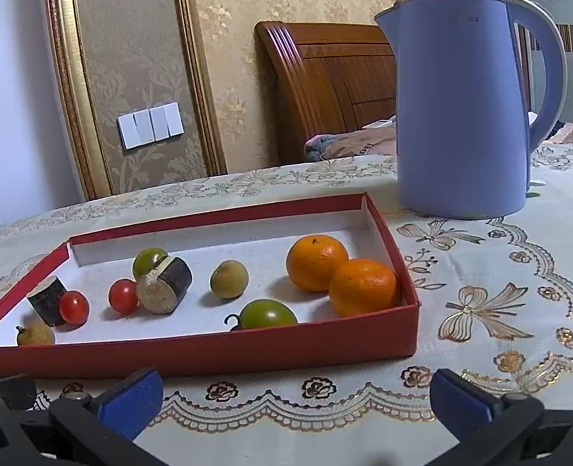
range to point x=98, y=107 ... 924 mm
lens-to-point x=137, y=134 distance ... 1002 mm
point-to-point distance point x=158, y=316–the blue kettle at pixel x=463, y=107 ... 330 mm
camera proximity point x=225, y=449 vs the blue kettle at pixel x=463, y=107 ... point x=225, y=449
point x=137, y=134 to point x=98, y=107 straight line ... 132 mm
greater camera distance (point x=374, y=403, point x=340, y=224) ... point x=340, y=224
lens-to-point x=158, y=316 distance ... 293 mm
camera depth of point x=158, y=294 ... 286 mm
